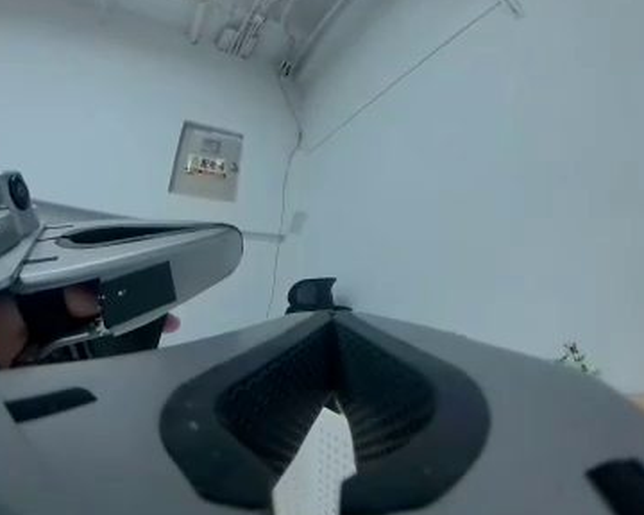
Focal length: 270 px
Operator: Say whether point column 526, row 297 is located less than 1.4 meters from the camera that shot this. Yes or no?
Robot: yes
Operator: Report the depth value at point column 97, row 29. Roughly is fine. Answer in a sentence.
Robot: From the viewpoint of this photo, point column 97, row 29 is 1.2 meters away.
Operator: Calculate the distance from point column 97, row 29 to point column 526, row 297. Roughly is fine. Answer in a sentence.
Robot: Measured in 3D, the distance from point column 97, row 29 to point column 526, row 297 is 3.0 meters.
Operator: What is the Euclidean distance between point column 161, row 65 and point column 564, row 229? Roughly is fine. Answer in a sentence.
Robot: Point column 161, row 65 and point column 564, row 229 sit about 2.5 meters from each other.
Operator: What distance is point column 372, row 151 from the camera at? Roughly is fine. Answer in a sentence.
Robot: The distance from the camera to point column 372, row 151 is 1.3 meters.
